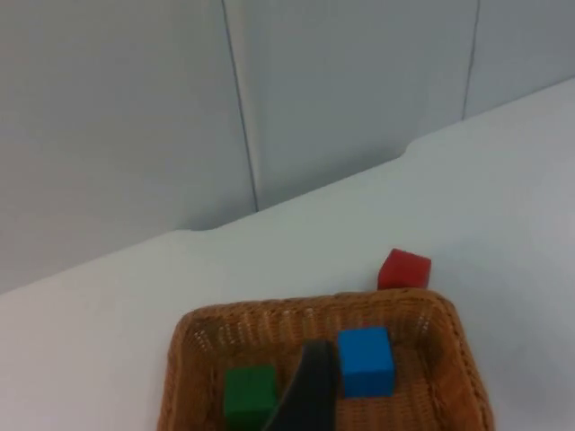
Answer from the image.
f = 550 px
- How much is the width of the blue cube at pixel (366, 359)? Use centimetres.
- about 5 cm
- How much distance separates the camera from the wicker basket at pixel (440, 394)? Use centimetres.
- about 55 cm
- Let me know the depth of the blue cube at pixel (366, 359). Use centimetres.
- about 53 cm
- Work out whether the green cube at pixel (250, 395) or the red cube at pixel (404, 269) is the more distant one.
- the red cube
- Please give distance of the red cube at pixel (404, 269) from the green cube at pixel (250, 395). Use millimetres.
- about 234 mm
